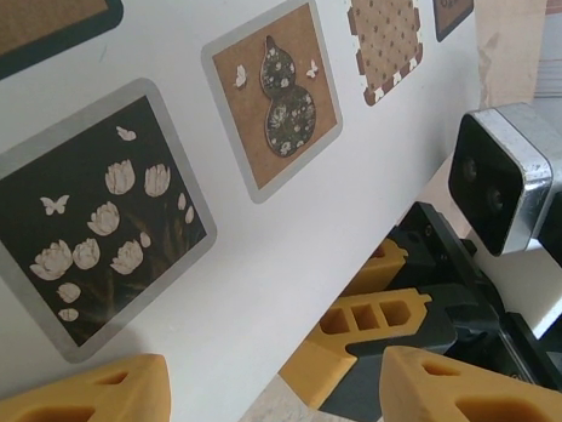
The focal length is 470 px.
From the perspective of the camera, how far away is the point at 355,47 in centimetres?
12.7

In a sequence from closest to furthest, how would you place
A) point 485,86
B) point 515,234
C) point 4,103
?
point 4,103 → point 515,234 → point 485,86

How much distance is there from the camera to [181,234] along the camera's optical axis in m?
0.093

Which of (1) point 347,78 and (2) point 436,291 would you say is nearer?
(1) point 347,78

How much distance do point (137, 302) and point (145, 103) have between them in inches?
1.45

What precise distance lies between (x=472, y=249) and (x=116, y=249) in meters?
0.165

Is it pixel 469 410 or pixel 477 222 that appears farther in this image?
pixel 477 222

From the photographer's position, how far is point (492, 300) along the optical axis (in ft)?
0.617

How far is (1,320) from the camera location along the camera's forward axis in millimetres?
70

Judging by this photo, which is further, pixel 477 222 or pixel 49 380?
pixel 477 222

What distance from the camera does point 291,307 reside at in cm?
12.7

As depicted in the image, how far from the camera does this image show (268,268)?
0.382 ft

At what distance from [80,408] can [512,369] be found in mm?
154

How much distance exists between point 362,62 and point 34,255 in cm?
9.8

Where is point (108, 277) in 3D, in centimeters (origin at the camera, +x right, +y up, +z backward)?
(-3.1, -1.2, -8.3)

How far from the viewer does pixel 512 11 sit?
0.469m

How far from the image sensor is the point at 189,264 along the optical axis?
3.80 inches

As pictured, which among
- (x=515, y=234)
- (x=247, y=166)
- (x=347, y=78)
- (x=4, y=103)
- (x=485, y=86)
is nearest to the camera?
(x=4, y=103)

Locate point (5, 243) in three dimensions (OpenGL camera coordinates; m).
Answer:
(-0.041, -0.005, -0.069)

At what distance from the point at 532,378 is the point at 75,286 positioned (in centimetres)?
15.7

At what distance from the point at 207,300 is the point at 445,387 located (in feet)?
0.166

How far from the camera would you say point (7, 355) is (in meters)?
0.072

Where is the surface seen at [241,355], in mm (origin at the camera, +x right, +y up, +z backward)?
(-10, -35, -115)
